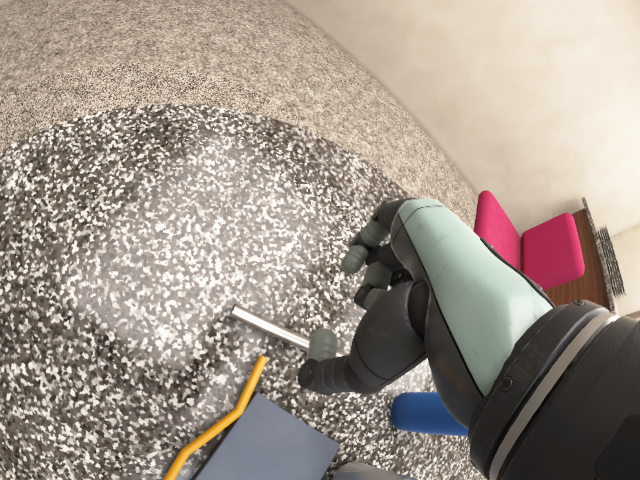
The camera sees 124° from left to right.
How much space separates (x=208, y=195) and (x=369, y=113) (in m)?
2.02

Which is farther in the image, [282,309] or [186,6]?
[186,6]

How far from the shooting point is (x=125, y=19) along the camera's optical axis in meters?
1.20

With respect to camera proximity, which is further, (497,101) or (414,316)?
(497,101)

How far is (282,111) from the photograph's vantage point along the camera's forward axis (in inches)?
62.03

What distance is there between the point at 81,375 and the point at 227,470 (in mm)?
172

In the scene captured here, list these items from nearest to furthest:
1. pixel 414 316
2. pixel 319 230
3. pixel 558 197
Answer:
pixel 414 316 → pixel 319 230 → pixel 558 197

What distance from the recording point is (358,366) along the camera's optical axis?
0.363ft

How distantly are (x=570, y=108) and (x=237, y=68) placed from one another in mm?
2523

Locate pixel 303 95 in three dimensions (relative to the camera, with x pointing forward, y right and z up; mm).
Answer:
(1736, -105, 922)

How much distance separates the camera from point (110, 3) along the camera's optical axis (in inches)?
45.83

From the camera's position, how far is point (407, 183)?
197.5 centimetres

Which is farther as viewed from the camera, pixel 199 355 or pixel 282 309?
pixel 282 309

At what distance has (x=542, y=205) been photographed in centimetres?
228.4

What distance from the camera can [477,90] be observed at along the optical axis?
2001 millimetres

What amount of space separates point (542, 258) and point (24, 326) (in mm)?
1824

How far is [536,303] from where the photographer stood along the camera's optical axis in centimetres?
6.6

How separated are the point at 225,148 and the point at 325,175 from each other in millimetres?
164

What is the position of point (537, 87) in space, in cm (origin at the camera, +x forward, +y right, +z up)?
(169.3, 173.4, 121.6)

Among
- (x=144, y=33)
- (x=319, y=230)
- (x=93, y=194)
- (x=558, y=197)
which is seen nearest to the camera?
(x=93, y=194)

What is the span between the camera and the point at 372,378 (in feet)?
0.35

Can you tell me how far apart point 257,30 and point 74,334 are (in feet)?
7.52

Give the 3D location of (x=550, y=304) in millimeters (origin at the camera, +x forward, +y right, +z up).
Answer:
(71, 71, -20)
